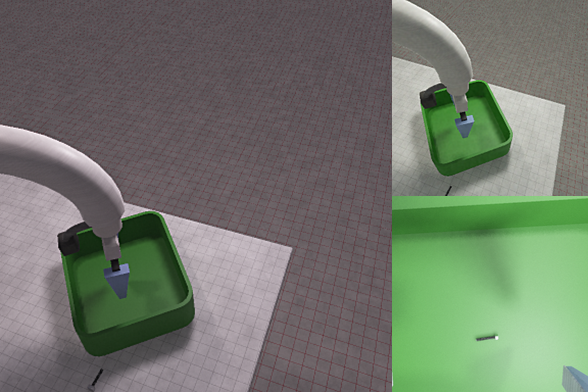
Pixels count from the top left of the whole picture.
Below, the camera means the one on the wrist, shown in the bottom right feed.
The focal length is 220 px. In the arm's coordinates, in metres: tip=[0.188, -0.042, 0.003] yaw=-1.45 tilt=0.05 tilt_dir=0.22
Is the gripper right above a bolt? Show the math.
Bolt: pixel (488, 338)
Spot straight below the gripper: (478, 335)
Gap right in the picture ~ 0.009 m
Gap up in the picture ~ -0.001 m
Picture right, in the arm's axes = (cos(yaw), sin(yaw)) = (cos(-1.45), sin(-1.45)) = (0.121, -0.993)
Picture up, in the arm's axes = (-sin(yaw), cos(yaw)) = (0.993, 0.121)
Move = gap right * picture right + gap up * picture up = 0.009 * (0.121, -0.993) + (-0.001) * (0.993, 0.121) = (0.000, -0.009) m
Goal = tip + move = (0.188, -0.042) + (0.000, -0.009) = (0.188, -0.051) m
Length of the move = sqrt(0.000**2 + (-0.009)**2) = 0.009 m
Lined up (within 0.02 m)? 0.009 < 0.02, so yes
